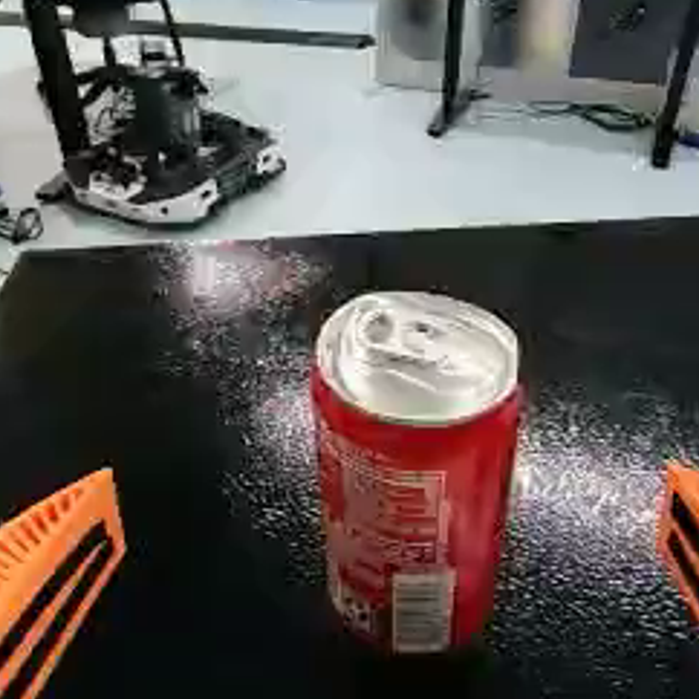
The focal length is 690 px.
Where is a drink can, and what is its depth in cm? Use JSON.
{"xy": [414, 498], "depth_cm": 17.5}
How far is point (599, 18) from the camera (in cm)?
276.8
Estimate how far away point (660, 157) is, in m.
2.58
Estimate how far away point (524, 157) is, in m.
2.65
